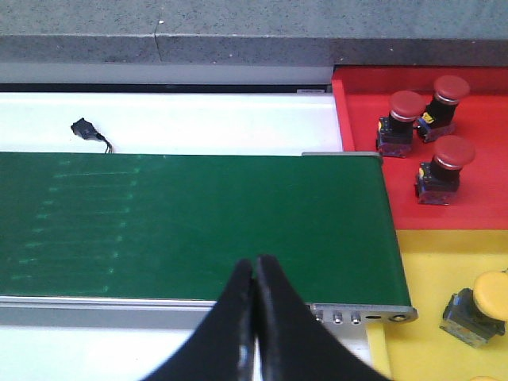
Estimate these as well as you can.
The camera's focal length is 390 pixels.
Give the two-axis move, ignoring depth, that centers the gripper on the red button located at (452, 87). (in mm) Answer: right 216 mm, up 15 mm
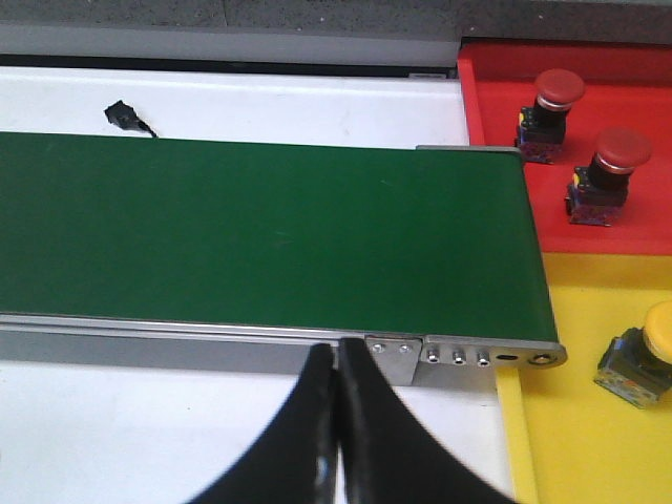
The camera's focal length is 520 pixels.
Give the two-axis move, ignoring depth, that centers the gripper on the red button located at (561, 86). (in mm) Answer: right 174 mm, up 40 mm
